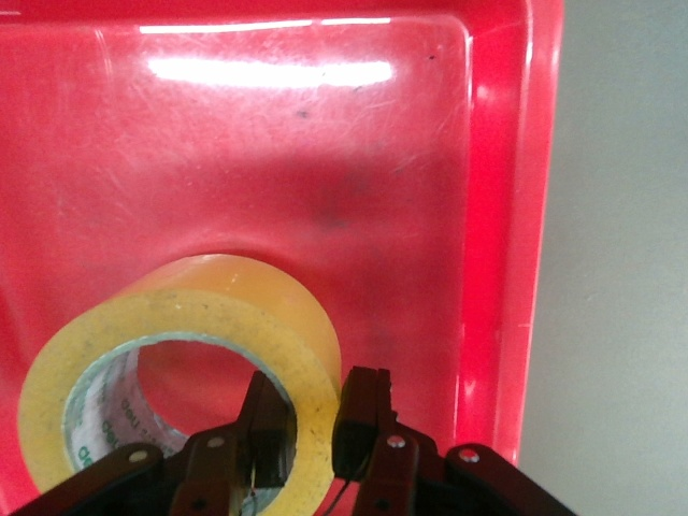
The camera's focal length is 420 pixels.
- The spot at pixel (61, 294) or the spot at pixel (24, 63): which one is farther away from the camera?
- The spot at pixel (61, 294) is deeper.
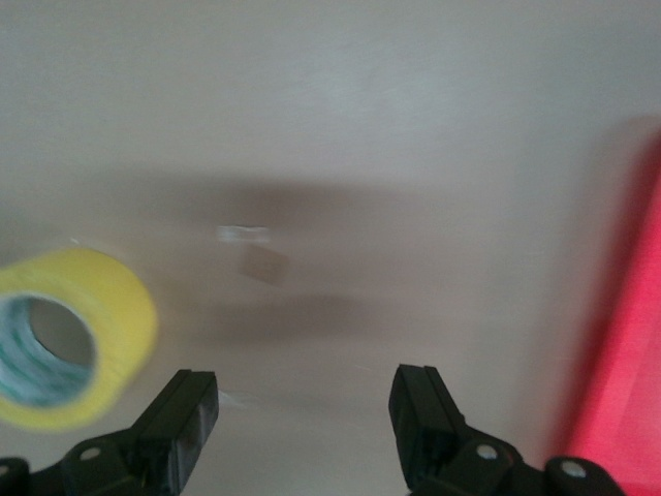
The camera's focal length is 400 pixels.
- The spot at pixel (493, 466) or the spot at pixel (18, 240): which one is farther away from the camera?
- The spot at pixel (18, 240) is deeper.
